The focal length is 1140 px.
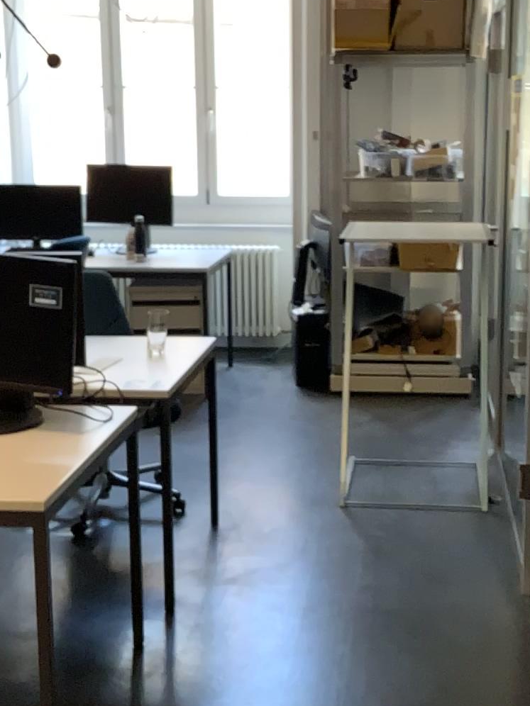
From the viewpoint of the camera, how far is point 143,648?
339 centimetres

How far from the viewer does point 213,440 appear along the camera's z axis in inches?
171

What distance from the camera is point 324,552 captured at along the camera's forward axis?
4.12 meters

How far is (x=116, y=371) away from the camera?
3790mm

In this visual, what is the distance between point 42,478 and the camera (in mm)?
2681

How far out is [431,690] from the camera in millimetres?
3151

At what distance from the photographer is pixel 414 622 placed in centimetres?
357
